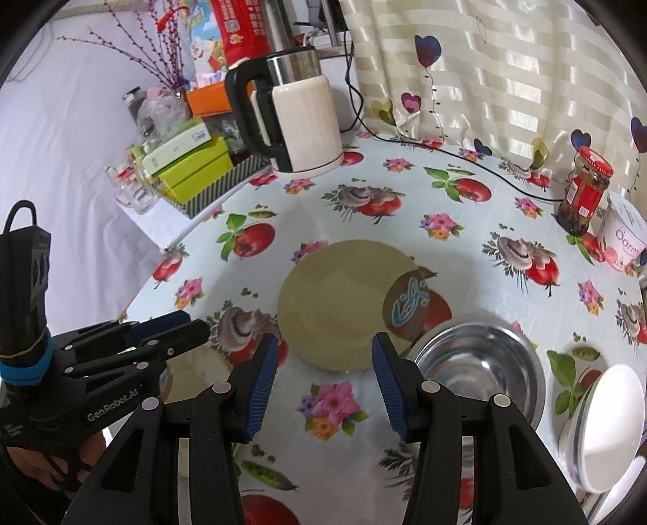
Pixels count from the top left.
How far off is the spot at (x=164, y=374) from whoever took this picture (centimetres)? Number only.
=> 23.1
Please give distance of the spot at (x=128, y=332) from the spot at (x=383, y=234). Measure in centimetres. Number only.
=> 28.8
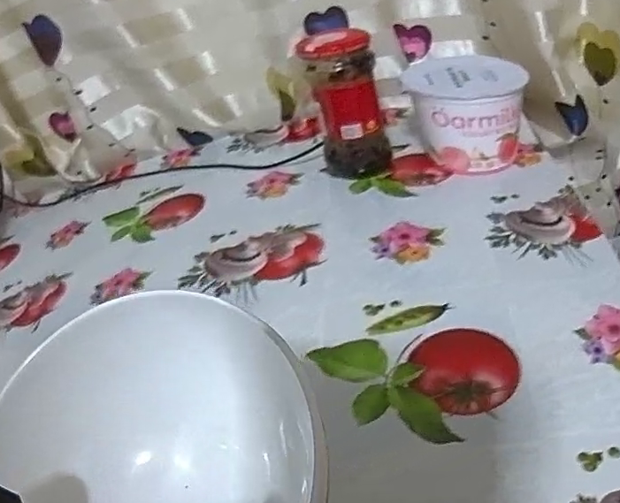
How far off is the spot at (x=37, y=153) from whoever took this picture (centimetres)? Number only.
=> 63.5
Please give distance of the spot at (x=538, y=95) from the spot at (x=276, y=172). Measure in centimetres. Number only.
=> 28.8
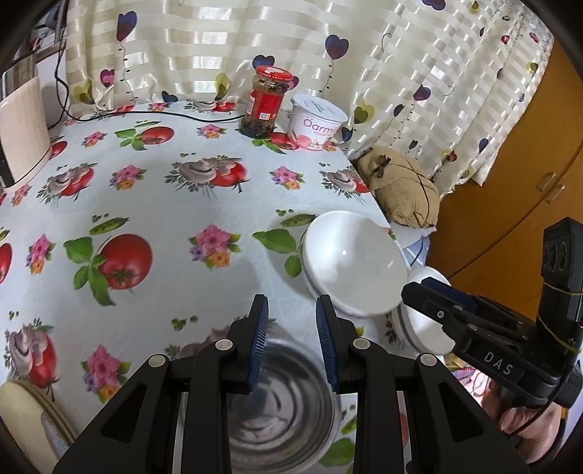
How far off is the spot at (x=240, y=185) from whoever took this picture (centimetres)? Number only.
=> 30.0
Please give distance of the spot at (x=360, y=315) from the spot at (x=240, y=185). Measure in centimetres. Number only.
=> 23.1
